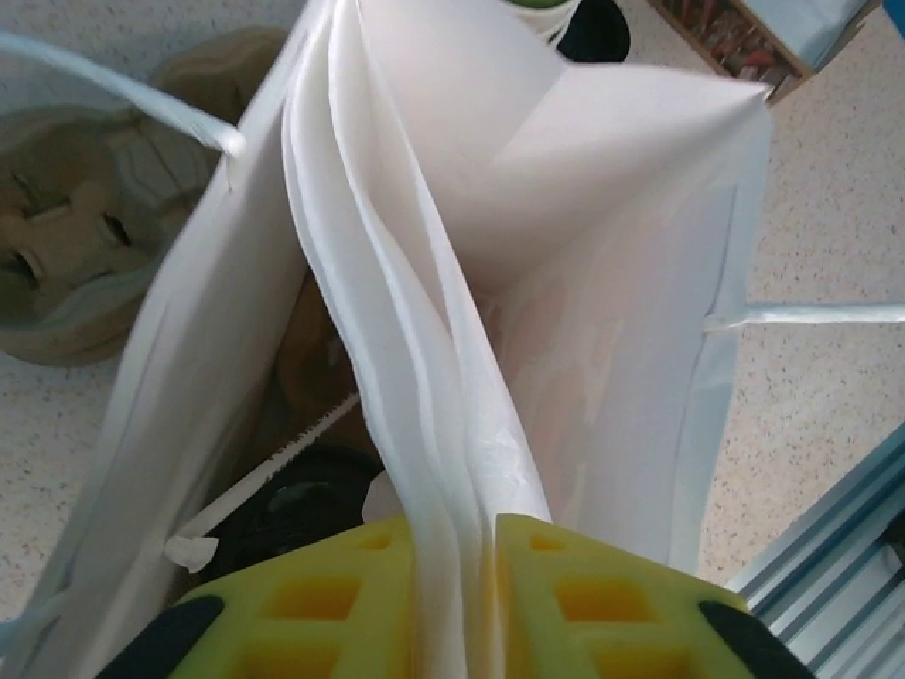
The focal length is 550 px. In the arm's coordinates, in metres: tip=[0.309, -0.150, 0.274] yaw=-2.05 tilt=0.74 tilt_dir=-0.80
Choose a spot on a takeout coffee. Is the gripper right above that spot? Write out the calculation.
Takeout coffee: pixel (300, 507)
Spot straight below the gripper: (459, 540)
Error right in the image ≈ -0.026 m
Error up in the image ≈ -0.004 m
Image right, in the arm's axes = (cos(yaw), sin(yaw)) = (cos(-2.05), sin(-2.05)) = (-0.461, -0.887)
Image up, in the arm's axes = (-sin(yaw), cos(yaw)) = (0.887, -0.461)
Move = error right × image right + error up × image up = -0.026 × (-0.461, -0.887) + (-0.004) × (0.887, -0.461) = (0.008, 0.025) m
New position = tip + move = (0.309, -0.150) + (0.008, 0.025) = (0.317, -0.125) m
Distance to move = √(0.008² + 0.025²) = 0.026 m
Lined up (within 0.02 m)? 0.026 ≥ 0.02, so no
